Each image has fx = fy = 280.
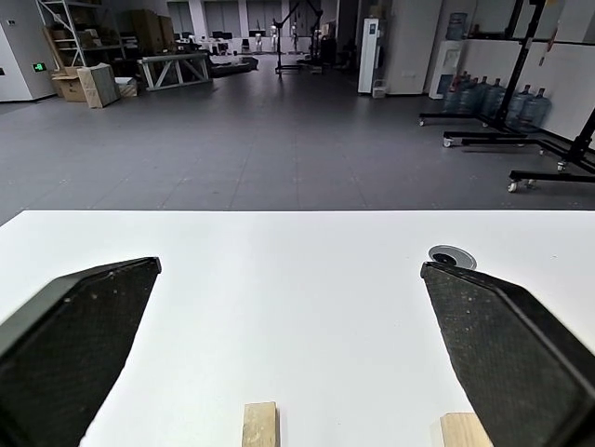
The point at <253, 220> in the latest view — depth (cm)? Looks like 46.4 cm.
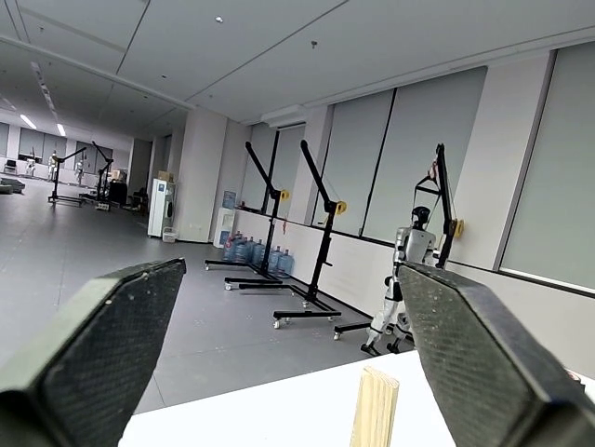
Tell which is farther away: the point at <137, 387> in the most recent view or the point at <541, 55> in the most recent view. I'd go with the point at <541, 55> in the most recent view.
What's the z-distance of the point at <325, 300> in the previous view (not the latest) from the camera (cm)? Approximately 32.5 cm.
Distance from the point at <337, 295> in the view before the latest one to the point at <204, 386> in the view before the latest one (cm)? Straight line: 16.5 cm.
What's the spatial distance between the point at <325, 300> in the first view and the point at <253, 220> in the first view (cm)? 20.3 cm
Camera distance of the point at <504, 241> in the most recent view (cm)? About 215.8 cm.
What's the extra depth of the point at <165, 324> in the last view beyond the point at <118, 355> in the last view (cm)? 2.5 cm farther.
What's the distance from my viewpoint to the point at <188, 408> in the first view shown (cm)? It's 23.3 cm away.
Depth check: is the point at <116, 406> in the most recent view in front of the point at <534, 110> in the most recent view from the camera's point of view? yes
